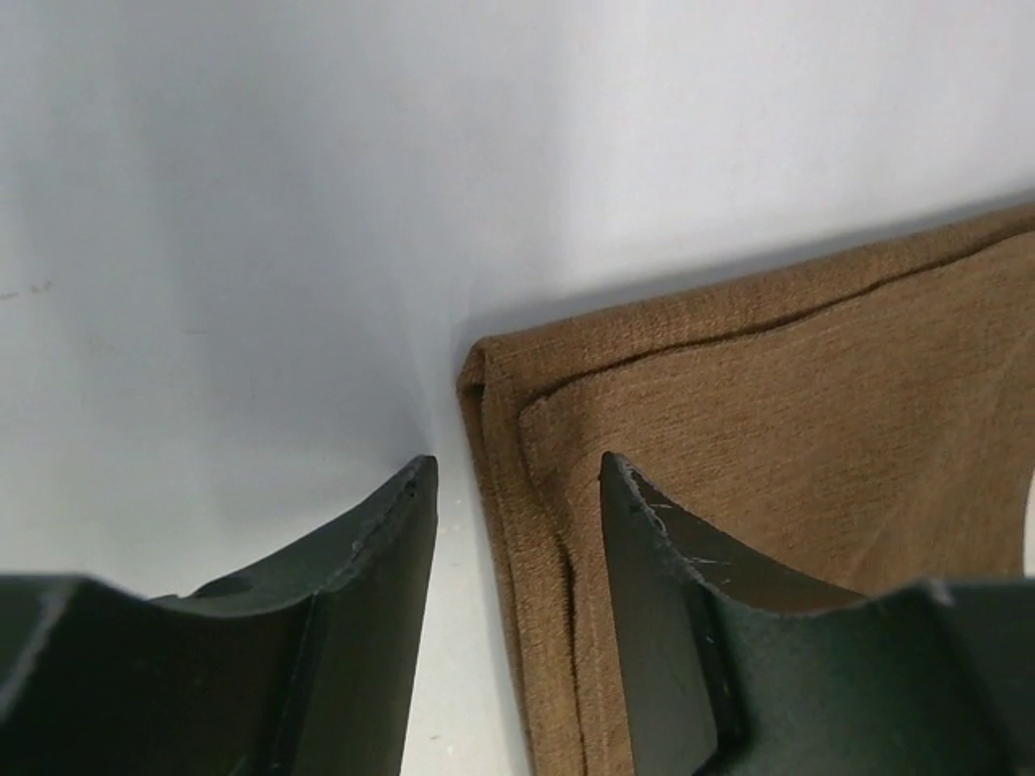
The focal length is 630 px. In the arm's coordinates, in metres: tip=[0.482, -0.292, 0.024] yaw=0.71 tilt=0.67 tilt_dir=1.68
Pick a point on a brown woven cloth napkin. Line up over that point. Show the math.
Brown woven cloth napkin: pixel (835, 404)
Going straight down, the gripper lands at: (510, 451)
Error right in the picture ≈ 0.101 m
Error up in the picture ≈ -0.004 m
Picture right, in the arm's axes = (cos(yaw), sin(yaw)) = (cos(0.71), sin(0.71)) = (0.758, 0.652)
Picture up, in the arm's axes = (-sin(yaw), cos(yaw)) = (-0.652, 0.758)
Move = error right · picture right + error up · picture up = 0.101 · (0.758, 0.652) + (-0.004) · (-0.652, 0.758) = (0.079, 0.063) m
Target = tip + move = (0.482, -0.292) + (0.079, 0.063) = (0.561, -0.229) m
Length of the move = √(0.079² + 0.063²) = 0.101 m
Lined up before moving (within 0.02 m)? 0.101 ≥ 0.02, so no
